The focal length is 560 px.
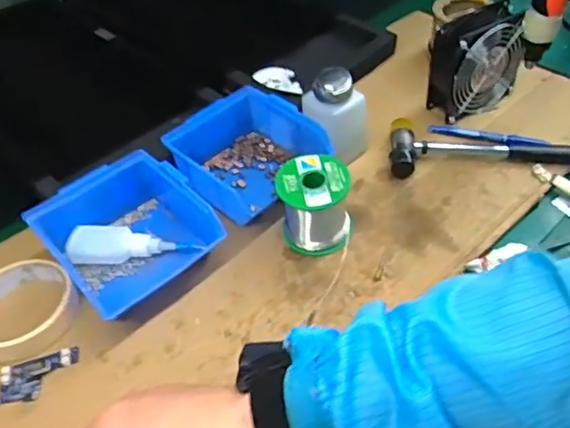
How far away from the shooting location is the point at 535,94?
66.1cm

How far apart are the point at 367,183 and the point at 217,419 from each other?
0.344m

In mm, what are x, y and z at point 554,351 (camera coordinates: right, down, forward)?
(137, 70, 278)

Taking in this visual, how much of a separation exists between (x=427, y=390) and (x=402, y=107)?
47.0cm

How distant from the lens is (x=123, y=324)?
1.677 feet

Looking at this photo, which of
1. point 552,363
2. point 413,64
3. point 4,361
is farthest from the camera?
point 413,64

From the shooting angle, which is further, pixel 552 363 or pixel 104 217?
pixel 104 217

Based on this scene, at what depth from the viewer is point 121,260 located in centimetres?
54.9

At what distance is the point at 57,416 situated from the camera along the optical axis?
0.471 metres

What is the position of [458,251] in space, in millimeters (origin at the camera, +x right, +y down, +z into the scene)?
(166, 36, 526)

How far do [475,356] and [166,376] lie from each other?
11.13 inches

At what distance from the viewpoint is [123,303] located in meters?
0.491

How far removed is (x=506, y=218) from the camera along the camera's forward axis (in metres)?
0.544

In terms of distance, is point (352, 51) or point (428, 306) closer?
point (428, 306)

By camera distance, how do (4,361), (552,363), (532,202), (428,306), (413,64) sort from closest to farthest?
(552,363)
(428,306)
(4,361)
(532,202)
(413,64)

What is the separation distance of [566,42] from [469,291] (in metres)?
0.567

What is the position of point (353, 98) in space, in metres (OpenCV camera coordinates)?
(0.071, -0.119, 0.565)

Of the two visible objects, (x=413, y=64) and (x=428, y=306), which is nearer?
(x=428, y=306)

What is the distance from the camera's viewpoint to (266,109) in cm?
61.5

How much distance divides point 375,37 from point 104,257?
1.398 feet

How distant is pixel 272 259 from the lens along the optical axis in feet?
1.805

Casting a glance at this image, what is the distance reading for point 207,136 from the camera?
0.622 meters

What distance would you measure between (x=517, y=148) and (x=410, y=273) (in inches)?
8.01
